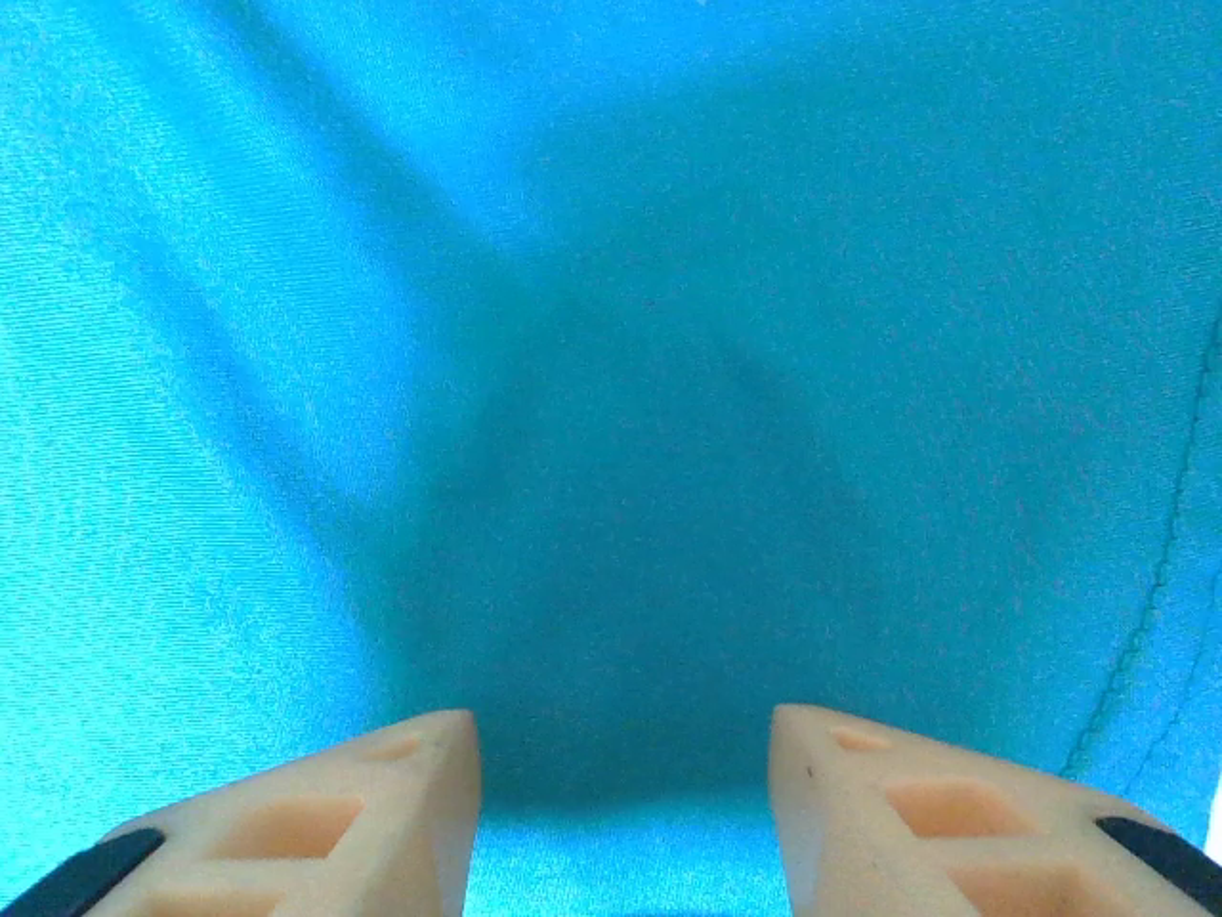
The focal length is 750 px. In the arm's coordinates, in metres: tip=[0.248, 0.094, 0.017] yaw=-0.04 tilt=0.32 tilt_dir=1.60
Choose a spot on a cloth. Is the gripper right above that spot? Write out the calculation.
Cloth: pixel (608, 377)
Going straight down, the gripper lands at: (626, 721)
Gap right in the image ≈ -0.002 m
Gap up in the image ≈ 0.045 m
Image right, in the arm's axes = (cos(yaw), sin(yaw)) = (cos(-0.04), sin(-0.04)) = (0.999, -0.040)
Image up, in the arm's axes = (-sin(yaw), cos(yaw)) = (0.040, 0.999)
Move = gap right × image right + gap up × image up = -0.002 × (0.999, -0.040) + 0.045 × (0.040, 0.999) = (0.000, 0.045) m
Goal = tip + move = (0.248, 0.094) + (0.000, 0.045) = (0.248, 0.139) m
Distance to move = √(0.000² + 0.045²) = 0.045 m
Lined up (within 0.02 m)? 0.045 ≥ 0.02, so no
